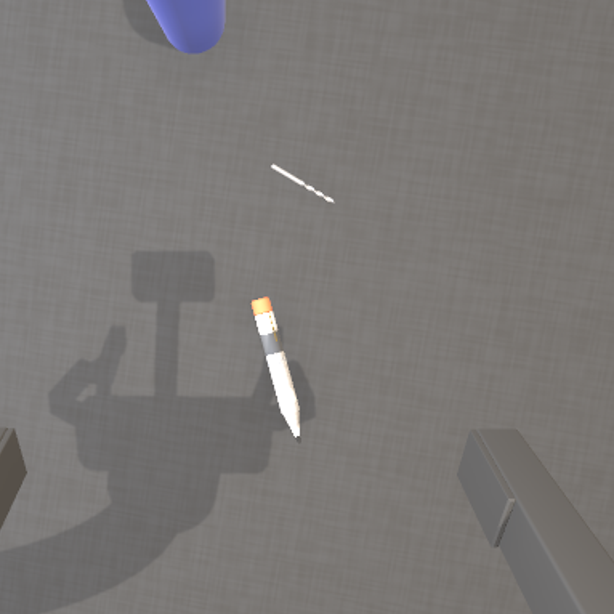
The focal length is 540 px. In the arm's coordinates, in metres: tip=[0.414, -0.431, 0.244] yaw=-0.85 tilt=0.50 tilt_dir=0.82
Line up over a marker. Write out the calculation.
Marker: pixel (278, 363)
Where the gripper would land: (260, 354)
Offset right in the image ≈ 0.014 m
Offset up in the image ≈ -0.005 m
Image right, in the arm's axes = (cos(yaw), sin(yaw)) = (cos(-0.85), sin(-0.85)) = (0.660, -0.751)
Image up, in the arm's axes = (-sin(yaw), cos(yaw)) = (0.751, 0.660)
Move = offset right * image right + offset up * image up = 0.014 * (0.660, -0.751) + (-0.005) * (0.751, 0.660) = (0.005, -0.014) m
Target = tip + move = (0.414, -0.431) + (0.005, -0.014) = (0.419, -0.445) m
Length of the move = sqrt(0.005^2 + (-0.014)^2) = 0.015 m
Lined up already (within 0.02 m)? 0.015 < 0.02, so yes
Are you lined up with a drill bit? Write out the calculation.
Drill bit: pixel (300, 181)
Where the gripper would land: (260, 354)
Offset right in the image ≈ 0.031 m
Offset up in the image ≈ 0.130 m
Image right, in the arm's axes = (cos(yaw), sin(yaw)) = (cos(-0.85), sin(-0.85)) = (0.660, -0.751)
Image up, in the arm's axes = (-sin(yaw), cos(yaw)) = (0.751, 0.660)
Move = offset right * image right + offset up * image up = 0.031 * (0.660, -0.751) + 0.130 * (0.751, 0.660) = (0.118, 0.063) m
Target = tip + move = (0.414, -0.431) + (0.118, 0.063) = (0.532, -0.368) m
Length of the move = sqrt(0.118^2 + 0.063^2) = 0.134 m
Lined up (within 0.02 m)? 0.134 >= 0.02, so no
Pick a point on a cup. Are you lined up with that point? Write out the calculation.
Cup: pixel (186, 2)
Where the gripper would land: (260, 354)
Offset right in the image ≈ -0.044 m
Offset up in the image ≈ 0.221 m
Image right, in the arm's axes = (cos(yaw), sin(yaw)) = (cos(-0.85), sin(-0.85)) = (0.660, -0.751)
Image up, in the arm's axes = (-sin(yaw), cos(yaw)) = (0.751, 0.660)
Move = offset right * image right + offset up * image up = -0.044 * (0.660, -0.751) + 0.221 * (0.751, 0.660) = (0.137, 0.179) m
Target = tip + move = (0.414, -0.431) + (0.137, 0.179) = (0.551, -0.252) m
Length of the move = sqrt(0.137^2 + 0.179^2) = 0.225 m
Lined up (within 0.02 m)? 0.225 >= 0.02, so no
